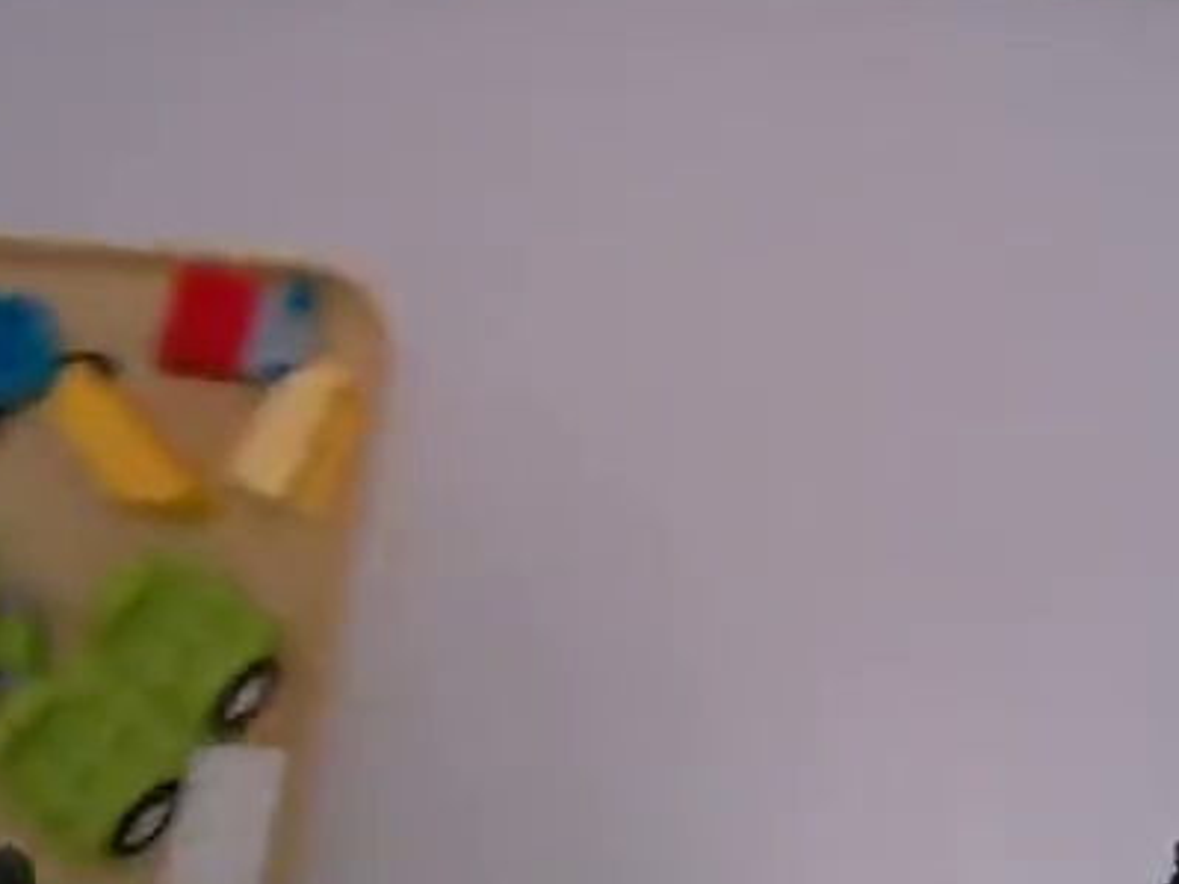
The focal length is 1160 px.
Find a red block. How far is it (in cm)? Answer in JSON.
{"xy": [214, 297], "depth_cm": 40.3}
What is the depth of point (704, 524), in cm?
39.9
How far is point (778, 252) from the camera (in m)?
0.430
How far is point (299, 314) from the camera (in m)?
0.414
